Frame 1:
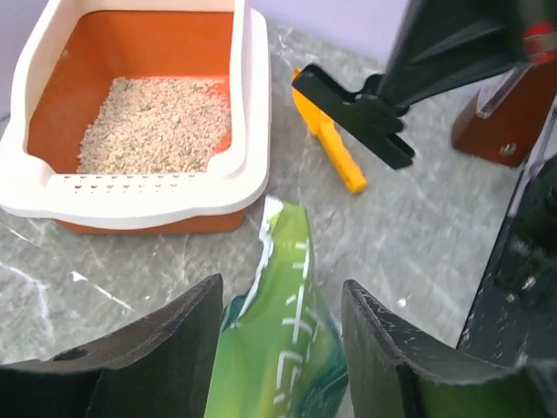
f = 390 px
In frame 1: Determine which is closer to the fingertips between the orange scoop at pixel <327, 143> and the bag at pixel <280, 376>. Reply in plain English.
closer: the bag
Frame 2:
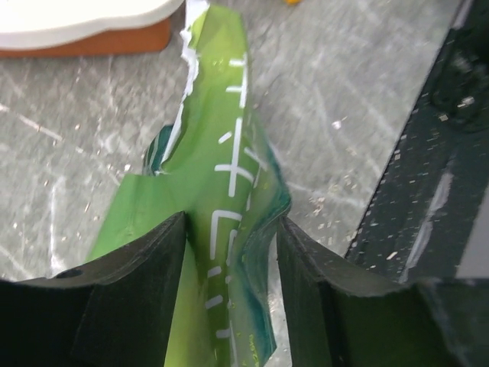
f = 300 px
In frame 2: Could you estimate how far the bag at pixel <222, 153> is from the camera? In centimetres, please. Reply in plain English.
The bag at pixel <222, 153> sits about 15 centimetres away.
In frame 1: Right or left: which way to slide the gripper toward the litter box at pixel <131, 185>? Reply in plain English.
For the litter box at pixel <131, 185>, it's left.
